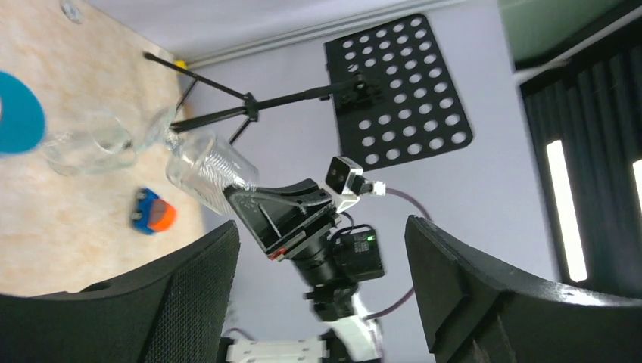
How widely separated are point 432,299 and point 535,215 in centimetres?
92.4

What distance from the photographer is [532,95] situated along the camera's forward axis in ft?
9.430

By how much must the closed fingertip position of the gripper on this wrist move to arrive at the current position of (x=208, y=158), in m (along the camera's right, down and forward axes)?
(-0.115, -0.042, 0.169)

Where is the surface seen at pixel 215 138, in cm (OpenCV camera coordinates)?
(-11.0, -4.3, 32.4)

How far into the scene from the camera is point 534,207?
871 mm

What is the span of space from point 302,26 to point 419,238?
936mm

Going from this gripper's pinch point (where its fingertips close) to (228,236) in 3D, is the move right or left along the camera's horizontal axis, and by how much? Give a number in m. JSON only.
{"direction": "left", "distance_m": 0.038}

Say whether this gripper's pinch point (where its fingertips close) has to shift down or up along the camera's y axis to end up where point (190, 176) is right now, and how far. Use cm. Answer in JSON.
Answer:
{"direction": "up", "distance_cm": 2.4}

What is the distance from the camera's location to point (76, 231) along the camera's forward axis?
548mm

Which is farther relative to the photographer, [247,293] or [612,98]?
[612,98]

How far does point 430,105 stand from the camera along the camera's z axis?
68.2cm

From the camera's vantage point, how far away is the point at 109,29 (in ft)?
2.335

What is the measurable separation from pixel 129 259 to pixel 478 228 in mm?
851

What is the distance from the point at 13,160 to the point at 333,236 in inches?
18.82

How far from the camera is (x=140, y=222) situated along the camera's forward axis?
66.9 centimetres

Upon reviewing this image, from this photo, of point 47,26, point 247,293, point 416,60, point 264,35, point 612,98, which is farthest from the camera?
point 612,98

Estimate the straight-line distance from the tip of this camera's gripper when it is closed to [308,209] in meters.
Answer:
0.238

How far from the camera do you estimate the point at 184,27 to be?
32.50 inches

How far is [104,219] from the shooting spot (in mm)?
608

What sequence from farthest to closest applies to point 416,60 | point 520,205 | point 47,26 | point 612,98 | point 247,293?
point 612,98
point 247,293
point 520,205
point 416,60
point 47,26

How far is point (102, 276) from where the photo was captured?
58.1cm

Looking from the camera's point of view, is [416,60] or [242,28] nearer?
[416,60]

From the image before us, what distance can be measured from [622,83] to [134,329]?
2.661m

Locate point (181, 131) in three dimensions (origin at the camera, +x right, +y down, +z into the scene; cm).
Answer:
(-30.3, -10.6, 68.2)

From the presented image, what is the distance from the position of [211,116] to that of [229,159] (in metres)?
0.447

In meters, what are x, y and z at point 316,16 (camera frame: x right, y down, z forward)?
(-0.026, -0.454, 0.893)

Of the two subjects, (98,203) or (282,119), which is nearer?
(98,203)
